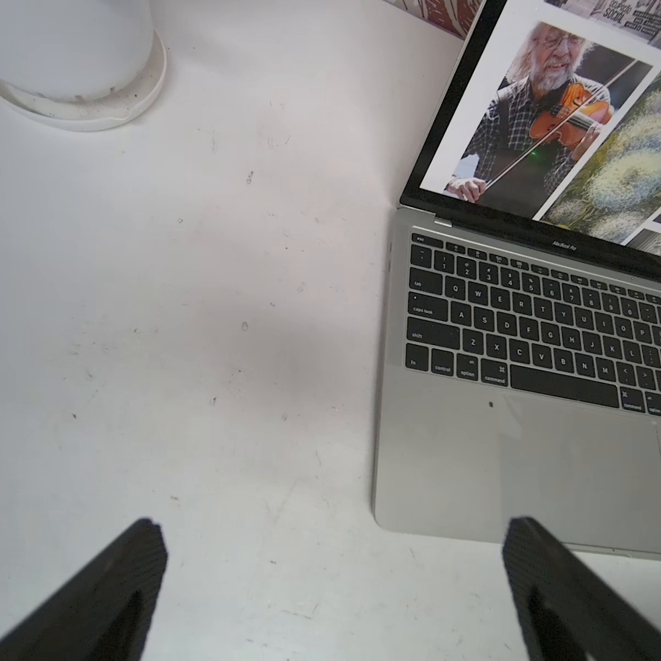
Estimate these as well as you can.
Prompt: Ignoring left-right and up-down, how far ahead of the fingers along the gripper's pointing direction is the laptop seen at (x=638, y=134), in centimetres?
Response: 20.7 cm in the pointing direction.

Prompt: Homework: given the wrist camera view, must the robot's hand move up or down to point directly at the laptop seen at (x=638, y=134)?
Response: Up from the camera's view.

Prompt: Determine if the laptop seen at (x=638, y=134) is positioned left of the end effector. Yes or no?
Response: no

